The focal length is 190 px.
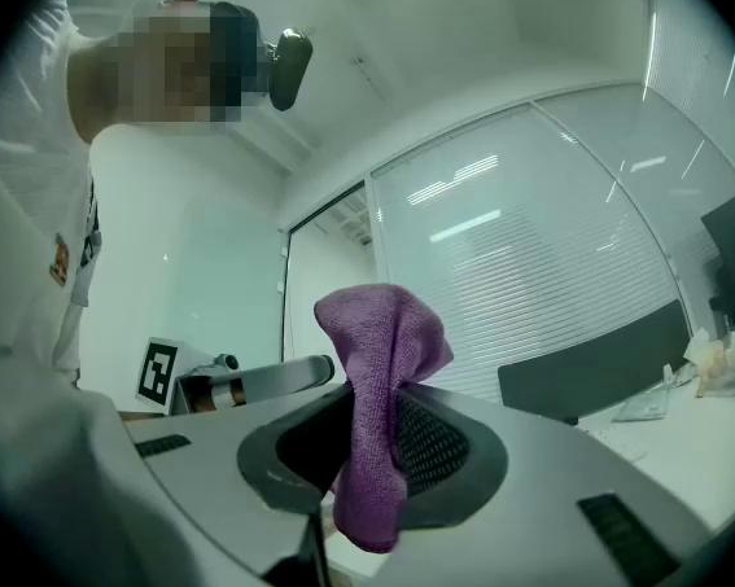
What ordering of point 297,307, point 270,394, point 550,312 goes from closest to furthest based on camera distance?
point 270,394, point 550,312, point 297,307

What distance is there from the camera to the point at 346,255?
2.239 m

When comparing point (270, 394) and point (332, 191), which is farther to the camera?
point (332, 191)

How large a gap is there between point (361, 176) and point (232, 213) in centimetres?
107.6

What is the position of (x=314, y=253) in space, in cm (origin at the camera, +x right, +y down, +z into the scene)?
(-54.6, -40.9, 194.5)

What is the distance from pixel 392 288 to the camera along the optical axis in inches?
4.51

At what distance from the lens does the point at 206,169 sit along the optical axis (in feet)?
4.514

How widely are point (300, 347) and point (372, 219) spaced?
1.285 m

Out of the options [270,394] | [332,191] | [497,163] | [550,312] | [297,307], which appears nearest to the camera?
[270,394]

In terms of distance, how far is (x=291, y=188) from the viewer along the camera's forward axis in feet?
6.622

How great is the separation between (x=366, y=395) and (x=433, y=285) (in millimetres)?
842

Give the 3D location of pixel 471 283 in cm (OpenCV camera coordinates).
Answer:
(44.4, -4.1, 77.8)

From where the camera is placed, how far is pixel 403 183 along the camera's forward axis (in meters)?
1.149

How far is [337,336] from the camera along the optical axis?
11.2 centimetres

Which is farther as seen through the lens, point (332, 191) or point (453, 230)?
point (332, 191)

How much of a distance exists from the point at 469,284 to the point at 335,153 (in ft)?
6.069

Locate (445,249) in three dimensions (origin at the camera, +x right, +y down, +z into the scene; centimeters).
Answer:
(37.4, -21.0, 88.6)

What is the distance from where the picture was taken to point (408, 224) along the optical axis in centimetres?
104.3

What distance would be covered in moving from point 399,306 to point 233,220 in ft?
5.704

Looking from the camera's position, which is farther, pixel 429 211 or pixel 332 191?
pixel 332 191

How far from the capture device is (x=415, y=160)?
3.787 ft

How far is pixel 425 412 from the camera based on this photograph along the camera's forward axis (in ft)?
0.238

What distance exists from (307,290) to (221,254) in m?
0.831
